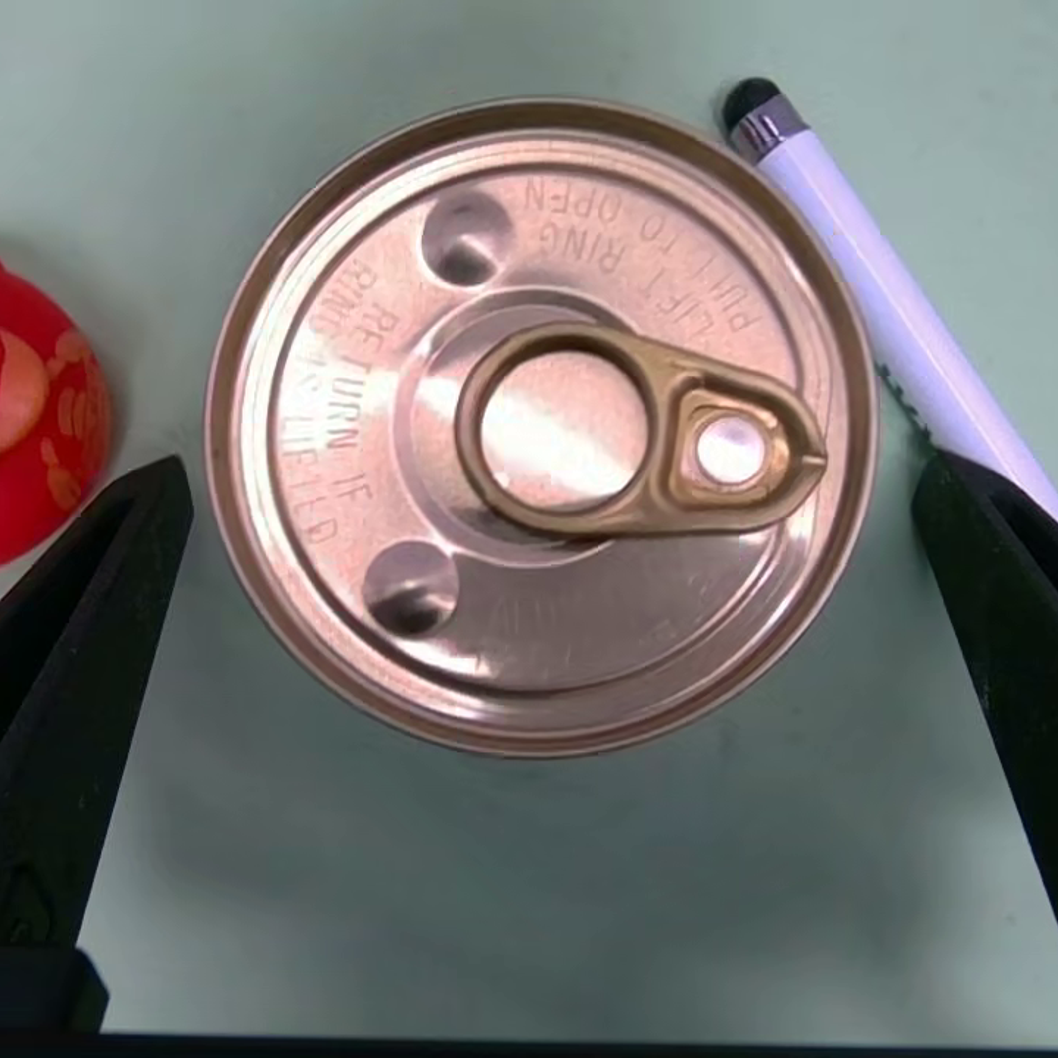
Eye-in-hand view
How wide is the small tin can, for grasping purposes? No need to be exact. The width of the small tin can is 69 millimetres.
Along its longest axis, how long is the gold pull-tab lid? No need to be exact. A ruler laid along the gold pull-tab lid would read about 36 millimetres.
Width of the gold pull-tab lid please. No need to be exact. The real-world width of the gold pull-tab lid is close to 20 millimetres.
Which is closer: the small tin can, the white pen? The small tin can and the white pen differ in depth, and the closer of them is the small tin can.
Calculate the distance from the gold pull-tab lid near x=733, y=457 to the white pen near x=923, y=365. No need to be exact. In the real scene, the gold pull-tab lid near x=733, y=457 and the white pen near x=923, y=365 are separated by 46 millimetres, point to point.
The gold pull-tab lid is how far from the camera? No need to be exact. From where the picture was taken, the gold pull-tab lid is about 96 millimetres away.
